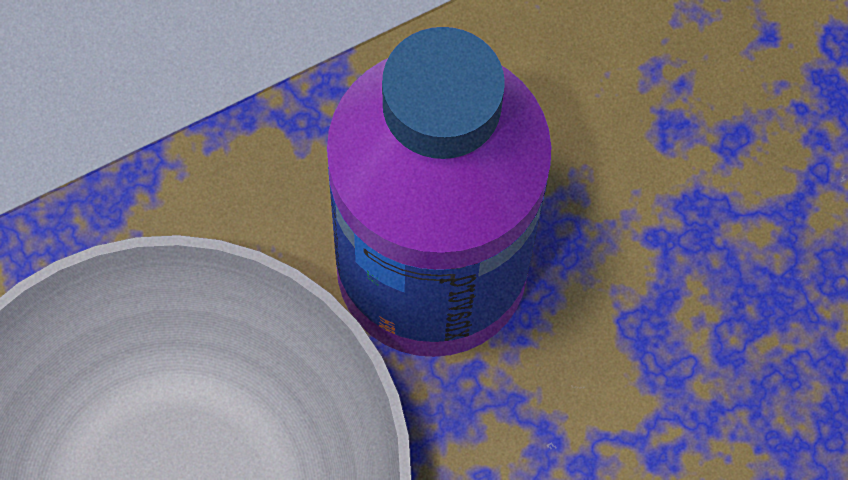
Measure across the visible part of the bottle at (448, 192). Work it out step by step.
Physical size: about 5.7 cm
Endpoints: (330, 192), (544, 192)
Size in pixels = 544 - 330 = 214 px
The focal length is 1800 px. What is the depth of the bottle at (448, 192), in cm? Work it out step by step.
Depth = focal length * physical size / size in pixels = 1800 * 5.7 / 214 = 47.9 cm
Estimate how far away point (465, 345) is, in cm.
54.6
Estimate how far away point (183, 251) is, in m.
0.523
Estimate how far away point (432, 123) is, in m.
0.436
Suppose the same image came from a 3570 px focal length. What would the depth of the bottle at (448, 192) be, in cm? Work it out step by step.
Depth = focal length * physical size / size in pixels = 3570 * 5.7 / 214 = 95.1 cm
